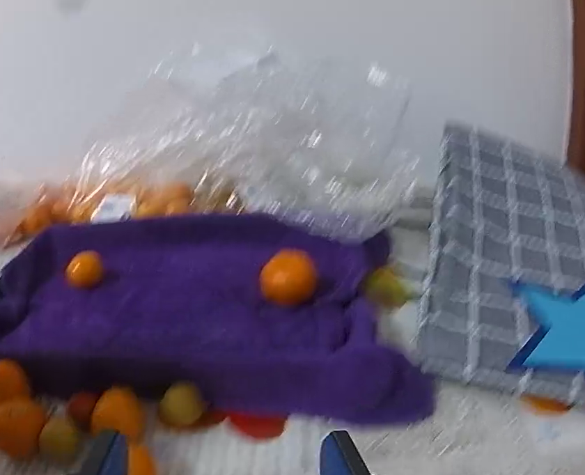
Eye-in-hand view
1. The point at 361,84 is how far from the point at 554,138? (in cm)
approximately 39 cm
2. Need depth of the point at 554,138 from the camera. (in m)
approximately 0.56 m
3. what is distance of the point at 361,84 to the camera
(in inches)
approximately 14 in
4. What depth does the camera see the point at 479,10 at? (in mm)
approximately 489 mm
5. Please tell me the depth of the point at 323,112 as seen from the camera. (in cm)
approximately 42 cm
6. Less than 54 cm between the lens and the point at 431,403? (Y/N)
Y
